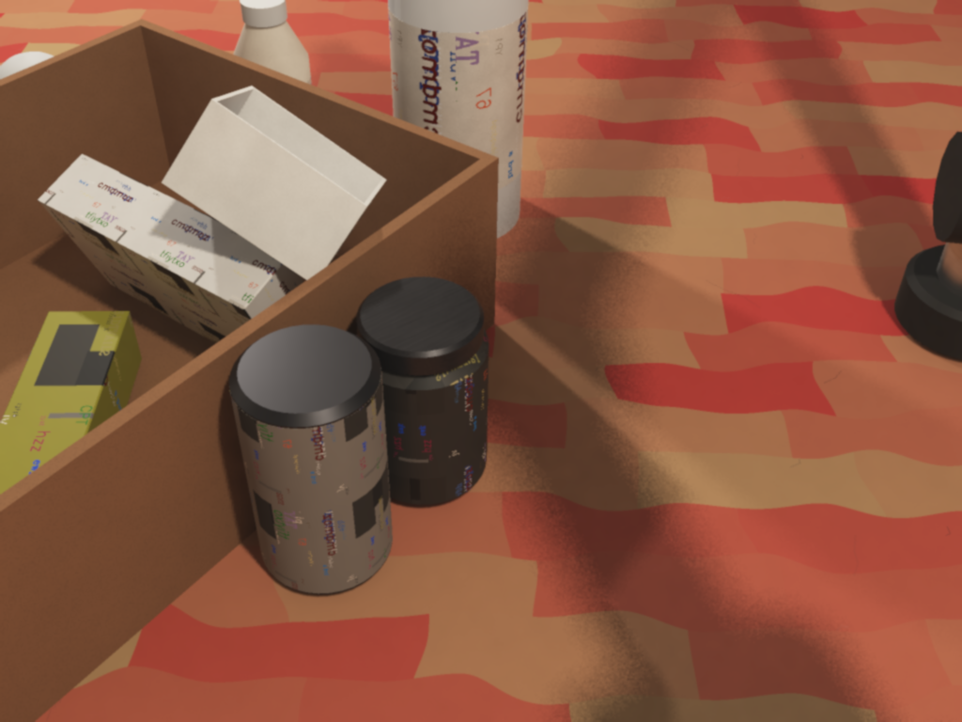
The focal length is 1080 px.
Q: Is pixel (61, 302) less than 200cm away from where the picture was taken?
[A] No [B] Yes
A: B
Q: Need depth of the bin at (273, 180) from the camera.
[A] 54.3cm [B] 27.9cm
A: A
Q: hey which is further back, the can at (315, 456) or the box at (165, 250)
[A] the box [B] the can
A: A
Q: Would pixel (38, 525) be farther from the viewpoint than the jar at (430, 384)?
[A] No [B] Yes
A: A
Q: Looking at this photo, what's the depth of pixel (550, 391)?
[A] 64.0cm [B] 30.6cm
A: A
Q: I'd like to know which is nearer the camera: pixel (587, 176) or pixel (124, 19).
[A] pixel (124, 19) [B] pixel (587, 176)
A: B
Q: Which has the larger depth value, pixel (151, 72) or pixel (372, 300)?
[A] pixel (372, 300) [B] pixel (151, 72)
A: B
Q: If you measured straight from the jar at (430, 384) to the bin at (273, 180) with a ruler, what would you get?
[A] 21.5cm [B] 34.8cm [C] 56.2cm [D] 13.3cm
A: D
